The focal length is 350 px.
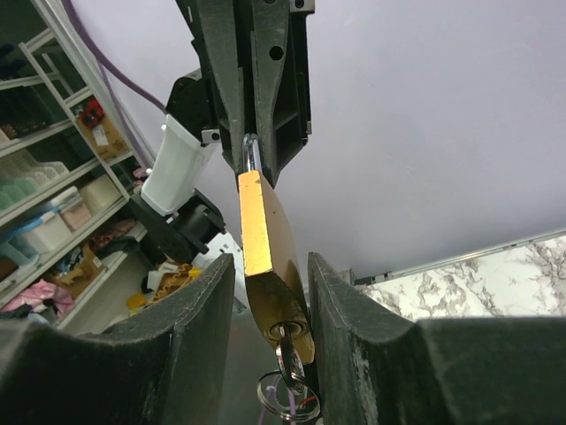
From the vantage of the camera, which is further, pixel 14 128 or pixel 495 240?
pixel 14 128

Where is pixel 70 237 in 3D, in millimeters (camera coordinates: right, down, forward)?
(-1331, 144, 2130)

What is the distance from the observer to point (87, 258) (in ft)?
7.164

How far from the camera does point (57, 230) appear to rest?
2.068 metres

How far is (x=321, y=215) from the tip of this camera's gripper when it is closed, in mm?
643

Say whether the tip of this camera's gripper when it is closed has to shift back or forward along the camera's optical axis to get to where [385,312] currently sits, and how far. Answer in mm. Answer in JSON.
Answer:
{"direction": "back", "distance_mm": 65}

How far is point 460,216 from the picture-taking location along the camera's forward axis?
73.3 cm

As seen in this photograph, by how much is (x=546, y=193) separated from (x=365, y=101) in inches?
15.95

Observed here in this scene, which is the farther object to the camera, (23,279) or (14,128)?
(14,128)

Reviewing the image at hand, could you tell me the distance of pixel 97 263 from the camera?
2.247 m

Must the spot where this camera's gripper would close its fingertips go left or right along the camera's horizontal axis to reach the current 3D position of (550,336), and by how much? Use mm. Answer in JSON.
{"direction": "right", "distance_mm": 31}

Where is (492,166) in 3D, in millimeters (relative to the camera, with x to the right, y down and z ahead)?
(403, -92, 671)

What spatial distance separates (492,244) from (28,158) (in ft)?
8.297

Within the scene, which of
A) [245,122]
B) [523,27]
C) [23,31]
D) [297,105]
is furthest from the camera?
[23,31]

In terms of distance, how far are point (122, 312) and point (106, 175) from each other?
3.467 feet

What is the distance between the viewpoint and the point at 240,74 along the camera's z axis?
0.197m

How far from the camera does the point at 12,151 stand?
2001 mm

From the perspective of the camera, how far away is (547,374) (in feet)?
0.100

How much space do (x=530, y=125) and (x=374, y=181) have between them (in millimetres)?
293

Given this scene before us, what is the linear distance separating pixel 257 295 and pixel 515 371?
0.287 ft

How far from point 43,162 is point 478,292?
2544mm

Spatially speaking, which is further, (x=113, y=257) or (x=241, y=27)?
(x=113, y=257)

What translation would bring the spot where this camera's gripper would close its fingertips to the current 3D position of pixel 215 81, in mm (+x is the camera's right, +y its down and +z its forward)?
(-37, -102, 65)

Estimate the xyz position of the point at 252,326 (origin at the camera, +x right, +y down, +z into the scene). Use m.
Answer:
(-0.079, 0.269, 0.835)

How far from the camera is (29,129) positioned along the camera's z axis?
216.6 cm

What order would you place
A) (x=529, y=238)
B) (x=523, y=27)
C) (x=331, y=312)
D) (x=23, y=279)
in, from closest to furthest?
(x=331, y=312) < (x=523, y=27) < (x=529, y=238) < (x=23, y=279)

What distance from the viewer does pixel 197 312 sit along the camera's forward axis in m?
0.085
